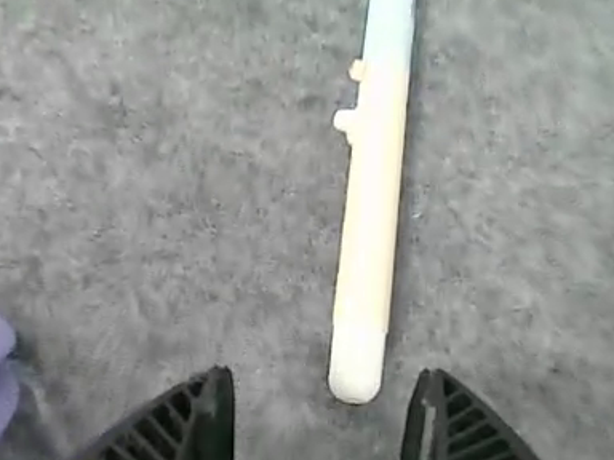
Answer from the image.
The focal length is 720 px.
### Which is nearer to the camera, would you say: the spot at pixel (584, 23) or the spot at pixel (29, 408)? Tell me briefly.
the spot at pixel (29, 408)

### between the spot at pixel (10, 237) and the spot at pixel (506, 454) which is further from camera
Tell me briefly.
Probably the spot at pixel (10, 237).

### Would you say the spot at pixel (285, 2) is behind the spot at pixel (40, 430), depth-wise, from the camera's view?
Yep

### depth from camera for the spot at pixel (271, 436)
Tell me briefly.
The depth is 153 mm.

### Find the distance between the spot at pixel (271, 436) and the spot at pixel (10, 237). Tell me briefly.
roughly 78 mm

